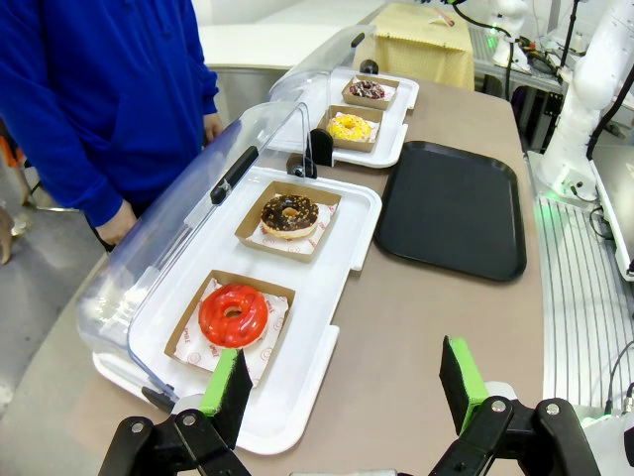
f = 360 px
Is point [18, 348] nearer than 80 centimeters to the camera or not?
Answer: no
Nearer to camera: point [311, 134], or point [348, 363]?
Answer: point [348, 363]
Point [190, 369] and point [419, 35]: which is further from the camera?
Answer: point [419, 35]
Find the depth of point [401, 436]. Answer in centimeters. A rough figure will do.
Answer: 37 centimeters
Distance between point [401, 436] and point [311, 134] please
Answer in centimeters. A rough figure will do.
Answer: 55 centimeters
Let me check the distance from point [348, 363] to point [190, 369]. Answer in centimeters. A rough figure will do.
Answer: 20 centimeters
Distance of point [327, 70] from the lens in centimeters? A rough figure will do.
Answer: 65 centimeters
